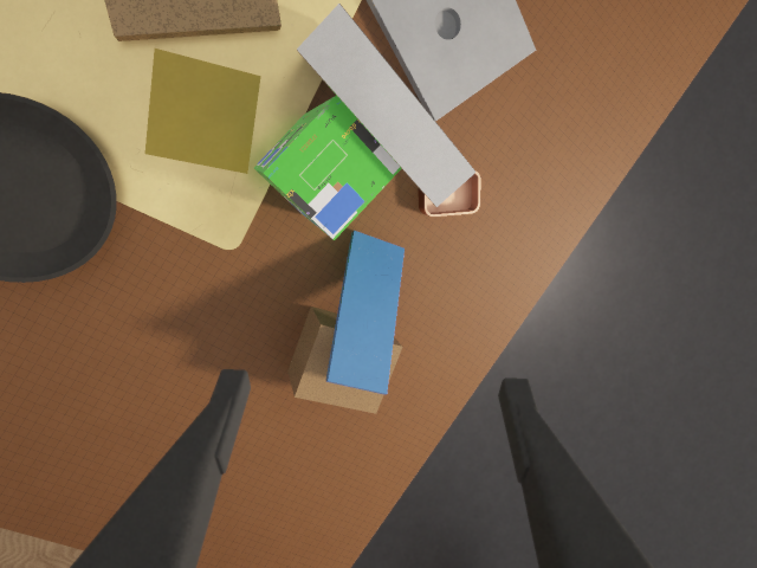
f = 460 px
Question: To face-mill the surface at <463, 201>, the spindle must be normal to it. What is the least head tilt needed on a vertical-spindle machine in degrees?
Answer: Approx. 1°

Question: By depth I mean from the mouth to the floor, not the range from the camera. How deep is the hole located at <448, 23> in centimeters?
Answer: Approx. 1.1 cm

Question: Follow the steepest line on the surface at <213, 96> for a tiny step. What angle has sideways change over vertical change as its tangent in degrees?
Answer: Approx. 90°

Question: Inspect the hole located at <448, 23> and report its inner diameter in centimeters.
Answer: Approx. 3.1 cm

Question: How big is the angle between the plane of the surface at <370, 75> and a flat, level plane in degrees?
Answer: Approx. 14°

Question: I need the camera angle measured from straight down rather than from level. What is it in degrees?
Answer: Approx. 23°

